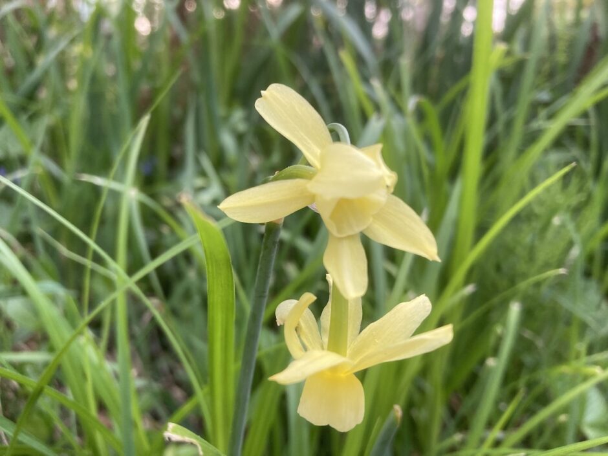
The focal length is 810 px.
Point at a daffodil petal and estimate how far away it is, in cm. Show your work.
Pixel: (407, 348)
Edges: (352, 367), (453, 332)
Size in the image = √((453 - 352)² + (367 - 332)²) = 107 px
True size ≈ 2.4 cm
Distance from the camera = focal length × true size / size in the image = 810 × 2.4 / 107 = 18.2 cm
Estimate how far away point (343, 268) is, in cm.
17.7
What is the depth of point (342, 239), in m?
0.180
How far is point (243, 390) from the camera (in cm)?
21.3
